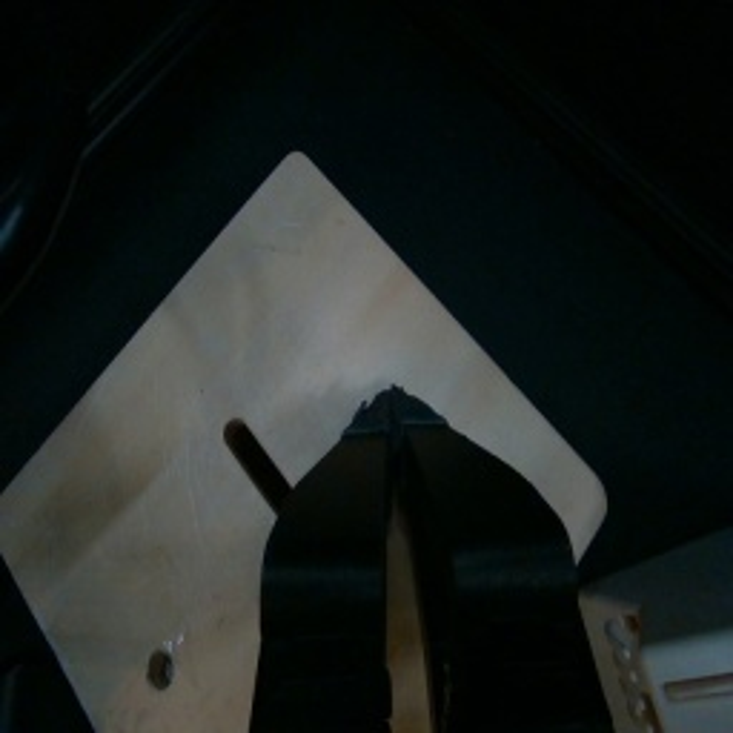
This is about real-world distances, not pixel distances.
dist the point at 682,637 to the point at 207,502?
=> Approximately 18 cm.
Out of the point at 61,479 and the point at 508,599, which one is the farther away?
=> The point at 61,479 sits farther back.
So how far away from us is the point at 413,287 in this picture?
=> It's 20 cm away.
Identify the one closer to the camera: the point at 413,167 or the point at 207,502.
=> Looks like the point at 207,502.
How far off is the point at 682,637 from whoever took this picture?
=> Roughly 16 cm from the viewpoint.
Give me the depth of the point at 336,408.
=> The depth is 19 cm.
